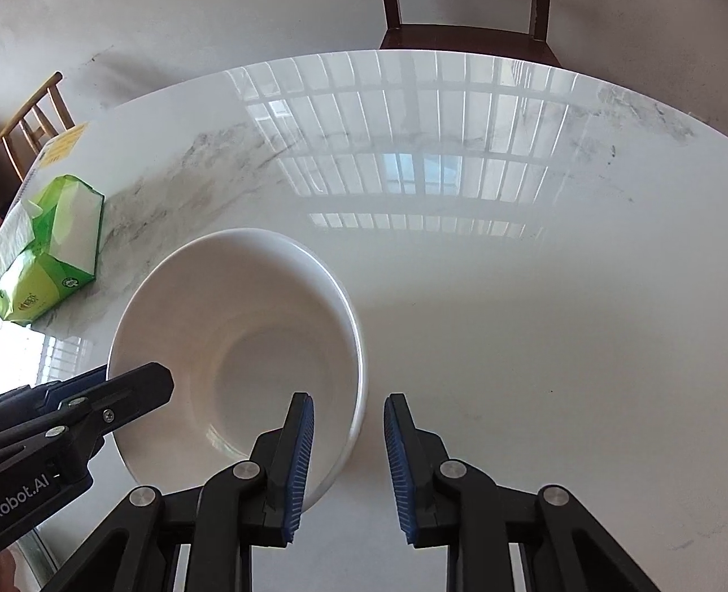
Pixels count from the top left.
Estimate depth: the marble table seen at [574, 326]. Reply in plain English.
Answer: About 153 mm.
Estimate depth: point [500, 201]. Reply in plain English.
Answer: About 184 mm.
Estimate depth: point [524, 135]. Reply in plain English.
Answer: About 199 mm.
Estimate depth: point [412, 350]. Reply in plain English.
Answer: About 164 mm.
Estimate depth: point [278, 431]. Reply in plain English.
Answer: About 95 mm.
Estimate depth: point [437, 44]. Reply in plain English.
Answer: About 544 mm.
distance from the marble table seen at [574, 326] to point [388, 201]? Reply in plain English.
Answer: My estimate is 123 mm.
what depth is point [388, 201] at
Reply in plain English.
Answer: It's 196 mm away.
